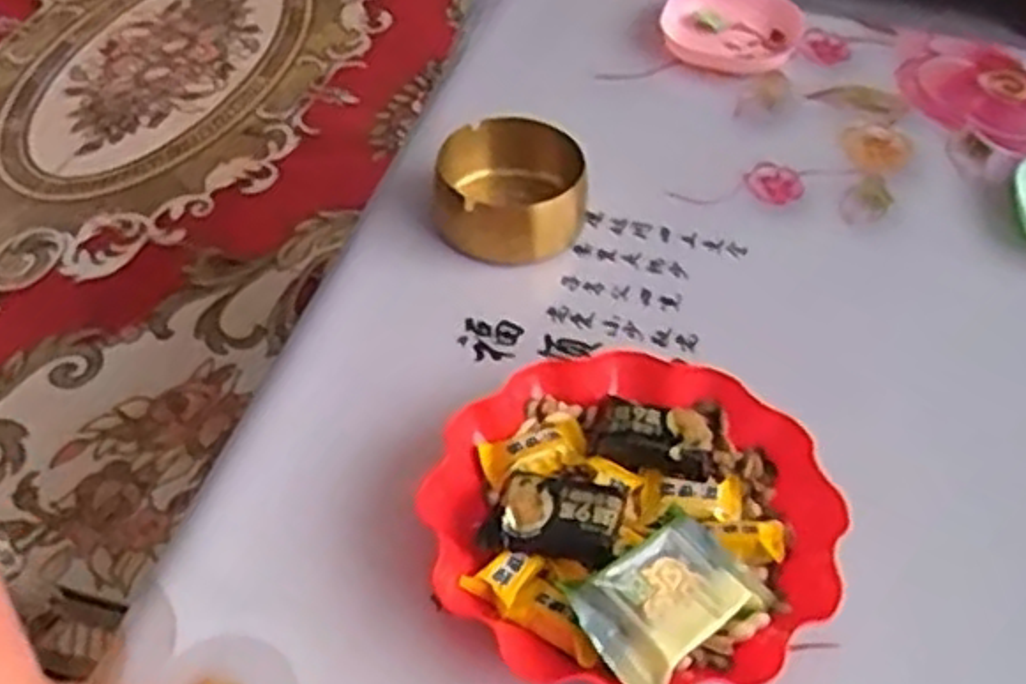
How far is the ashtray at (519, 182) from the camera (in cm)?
77.3
